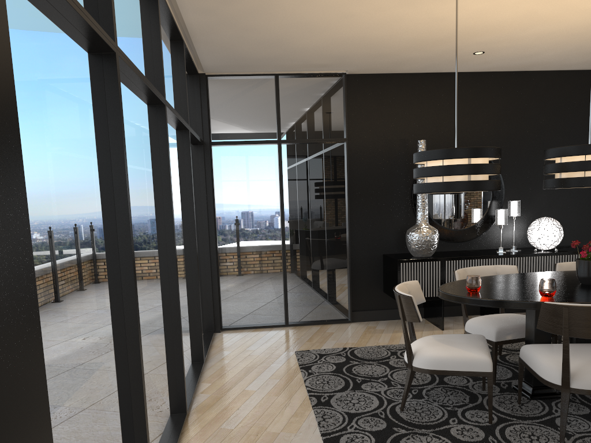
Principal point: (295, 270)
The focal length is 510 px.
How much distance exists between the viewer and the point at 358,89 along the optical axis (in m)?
5.51

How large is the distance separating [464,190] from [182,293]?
2105 mm

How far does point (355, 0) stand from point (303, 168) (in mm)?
2243

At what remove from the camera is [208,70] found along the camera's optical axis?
514 cm

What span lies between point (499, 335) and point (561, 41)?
287 centimetres

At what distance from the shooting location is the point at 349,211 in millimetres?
5616

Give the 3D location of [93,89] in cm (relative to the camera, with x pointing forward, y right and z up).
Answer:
(190, -75, 68)

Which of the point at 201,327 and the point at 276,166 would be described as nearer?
the point at 201,327

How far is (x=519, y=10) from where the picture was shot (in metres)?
3.77

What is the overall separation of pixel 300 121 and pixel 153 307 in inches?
133

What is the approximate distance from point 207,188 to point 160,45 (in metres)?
2.36

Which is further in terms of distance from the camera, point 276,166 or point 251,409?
point 276,166

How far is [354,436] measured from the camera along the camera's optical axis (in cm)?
299

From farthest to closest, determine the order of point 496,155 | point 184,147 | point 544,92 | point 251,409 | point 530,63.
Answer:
point 544,92 → point 530,63 → point 184,147 → point 251,409 → point 496,155

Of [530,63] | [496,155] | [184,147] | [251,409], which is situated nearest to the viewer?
[496,155]

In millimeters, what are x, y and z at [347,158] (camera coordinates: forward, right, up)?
(5540, 568, 1212)

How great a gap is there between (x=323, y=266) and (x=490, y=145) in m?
2.31

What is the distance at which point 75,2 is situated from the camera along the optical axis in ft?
5.21

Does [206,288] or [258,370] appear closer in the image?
[258,370]

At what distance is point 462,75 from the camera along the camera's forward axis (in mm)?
5588

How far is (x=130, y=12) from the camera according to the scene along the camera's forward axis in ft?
8.38

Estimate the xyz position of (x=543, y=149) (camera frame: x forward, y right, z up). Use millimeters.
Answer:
(5778, 2811, 1369)

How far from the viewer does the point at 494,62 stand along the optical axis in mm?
5245
